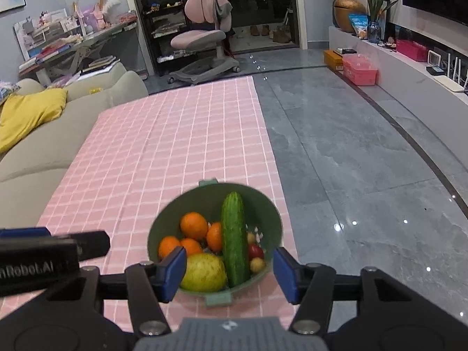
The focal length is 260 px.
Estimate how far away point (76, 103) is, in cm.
117.9
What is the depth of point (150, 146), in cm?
71.3
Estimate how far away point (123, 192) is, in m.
0.582
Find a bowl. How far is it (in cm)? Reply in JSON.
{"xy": [269, 209], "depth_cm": 39.1}
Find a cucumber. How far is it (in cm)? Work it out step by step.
Location: (234, 240)
Edge pixels: (222, 240), (247, 238)
Size in the image = √((247 − 222)² + (240 − 238)²) = 25 px
Actual size ≈ 3.8 cm
Distance from the camera = focal length × actual size ÷ size in the image = 260 × 3.8 ÷ 25 = 39.5 cm
